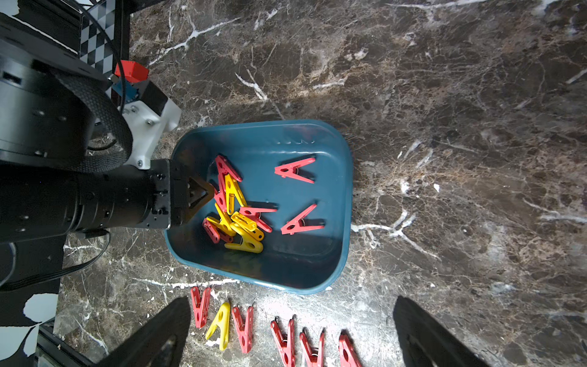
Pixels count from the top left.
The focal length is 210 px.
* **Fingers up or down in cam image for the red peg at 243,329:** Down.
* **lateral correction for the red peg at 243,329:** Left.
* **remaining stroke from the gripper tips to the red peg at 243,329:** 4.5 inches.
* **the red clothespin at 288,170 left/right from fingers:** Left: 0.2 inches.
